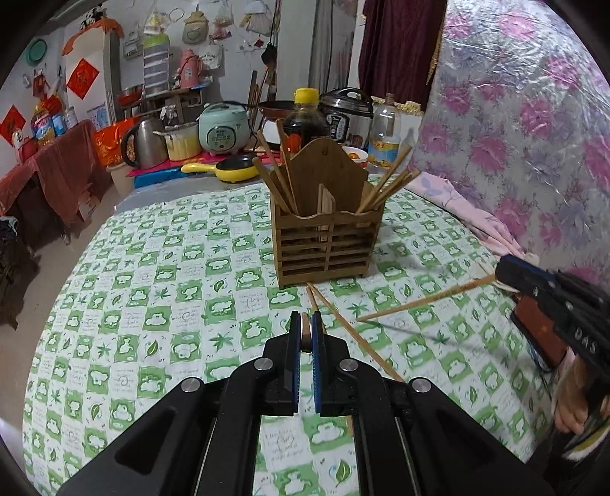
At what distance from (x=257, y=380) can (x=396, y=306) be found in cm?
29.4

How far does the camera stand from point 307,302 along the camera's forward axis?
0.322 metres

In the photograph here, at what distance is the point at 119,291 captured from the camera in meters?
0.301

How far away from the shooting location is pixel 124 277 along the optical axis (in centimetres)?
32.6

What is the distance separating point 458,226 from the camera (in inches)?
20.06

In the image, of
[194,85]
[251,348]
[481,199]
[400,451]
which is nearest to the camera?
[400,451]

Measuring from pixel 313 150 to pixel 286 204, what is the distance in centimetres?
8.3

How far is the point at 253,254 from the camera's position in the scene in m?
0.393

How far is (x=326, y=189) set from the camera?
296mm

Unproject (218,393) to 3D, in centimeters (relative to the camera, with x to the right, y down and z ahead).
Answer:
(-2.8, 4.3, 6.3)

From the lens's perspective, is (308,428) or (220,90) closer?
(308,428)

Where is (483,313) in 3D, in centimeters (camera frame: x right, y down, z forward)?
(29.6, 9.0, 30.3)

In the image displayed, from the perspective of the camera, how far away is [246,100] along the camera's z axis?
6.216ft

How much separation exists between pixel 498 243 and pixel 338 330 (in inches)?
18.76

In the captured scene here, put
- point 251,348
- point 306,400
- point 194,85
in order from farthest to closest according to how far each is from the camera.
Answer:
1. point 194,85
2. point 251,348
3. point 306,400

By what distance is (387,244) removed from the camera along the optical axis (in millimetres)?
429

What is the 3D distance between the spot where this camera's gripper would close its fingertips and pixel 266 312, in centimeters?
18.4

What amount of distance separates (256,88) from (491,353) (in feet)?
8.165

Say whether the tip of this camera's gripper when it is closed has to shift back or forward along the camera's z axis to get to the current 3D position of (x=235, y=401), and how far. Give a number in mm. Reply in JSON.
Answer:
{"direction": "back", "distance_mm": 76}

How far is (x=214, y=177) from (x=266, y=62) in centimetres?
180.6

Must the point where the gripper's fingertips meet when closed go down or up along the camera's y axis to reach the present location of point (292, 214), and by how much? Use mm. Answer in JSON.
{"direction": "up", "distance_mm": 88}

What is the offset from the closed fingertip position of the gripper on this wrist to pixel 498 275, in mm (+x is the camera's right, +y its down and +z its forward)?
(145, -23, 2)

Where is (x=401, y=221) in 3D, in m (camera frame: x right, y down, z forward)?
(0.217, -0.087, 0.500)

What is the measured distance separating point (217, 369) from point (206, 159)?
83.5 centimetres

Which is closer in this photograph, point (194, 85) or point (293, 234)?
point (293, 234)

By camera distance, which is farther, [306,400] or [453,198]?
[453,198]

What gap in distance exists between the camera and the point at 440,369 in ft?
0.788
